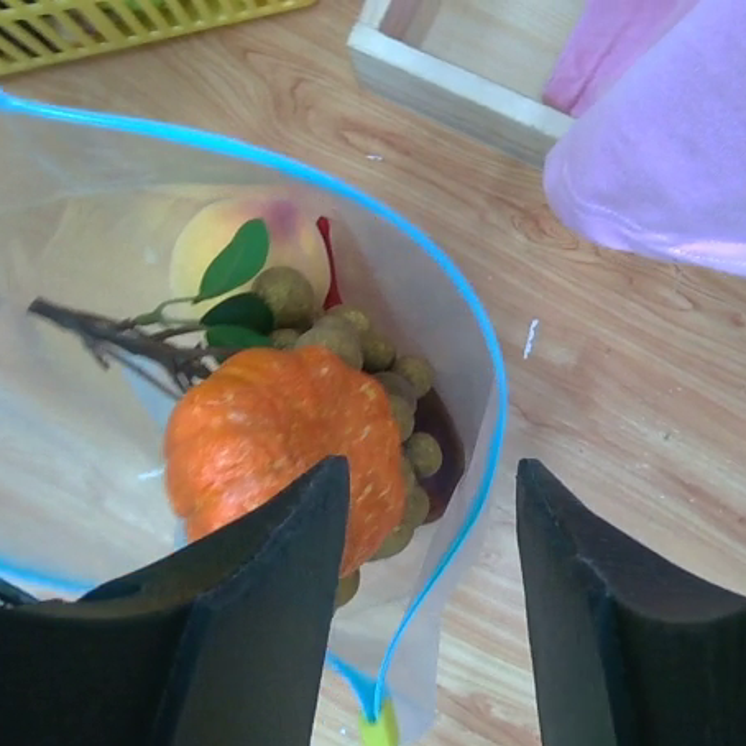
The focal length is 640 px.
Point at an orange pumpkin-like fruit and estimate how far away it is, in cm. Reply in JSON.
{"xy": [275, 411], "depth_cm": 18.9}
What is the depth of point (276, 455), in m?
0.182
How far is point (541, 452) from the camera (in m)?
0.409
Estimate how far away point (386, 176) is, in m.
0.416
